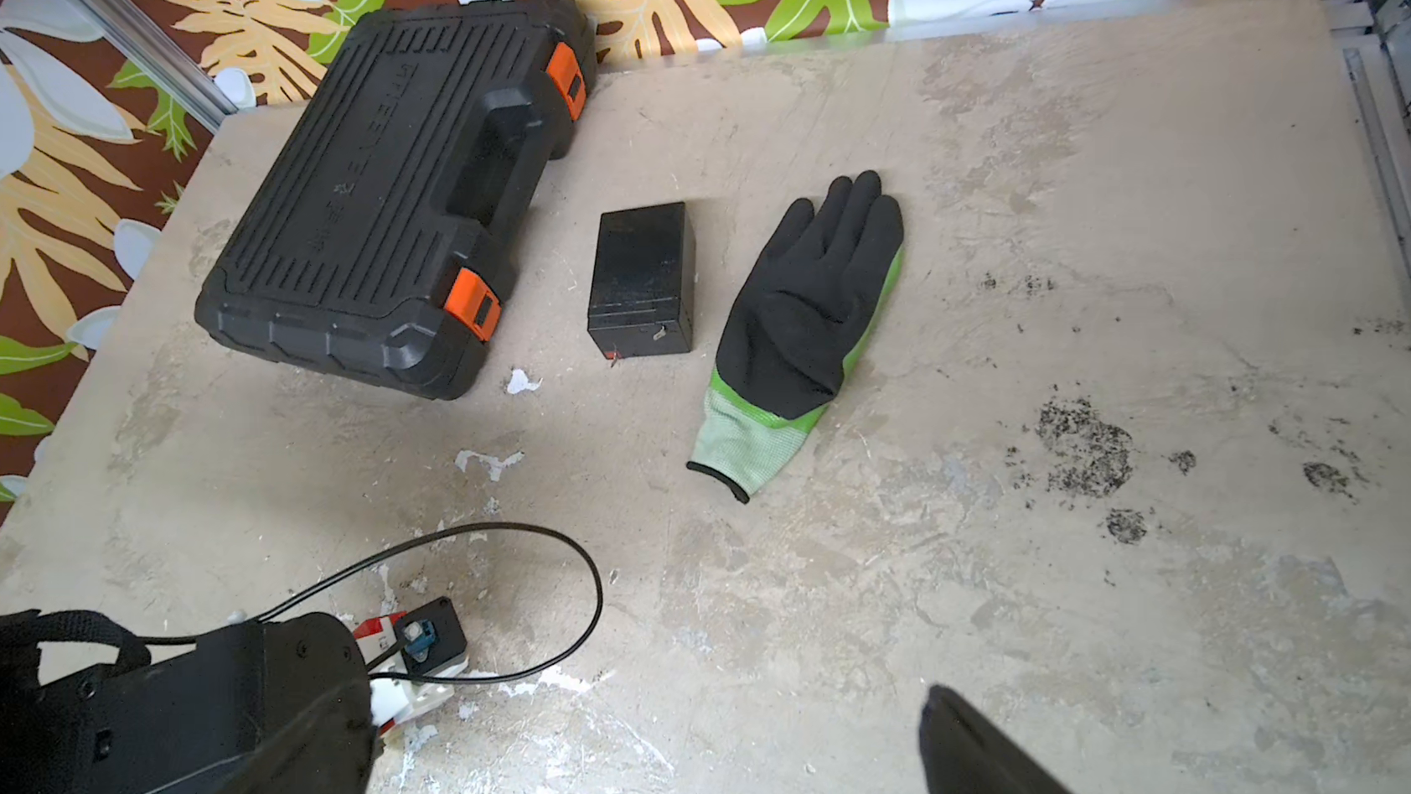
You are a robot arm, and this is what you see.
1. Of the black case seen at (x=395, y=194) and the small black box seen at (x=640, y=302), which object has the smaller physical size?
The small black box
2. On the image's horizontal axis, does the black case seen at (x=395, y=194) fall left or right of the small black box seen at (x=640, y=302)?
Left
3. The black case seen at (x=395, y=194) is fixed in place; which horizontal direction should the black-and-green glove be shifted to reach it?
Left
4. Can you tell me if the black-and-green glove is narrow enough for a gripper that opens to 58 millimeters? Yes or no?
No
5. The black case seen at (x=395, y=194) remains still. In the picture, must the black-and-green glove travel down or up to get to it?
Up
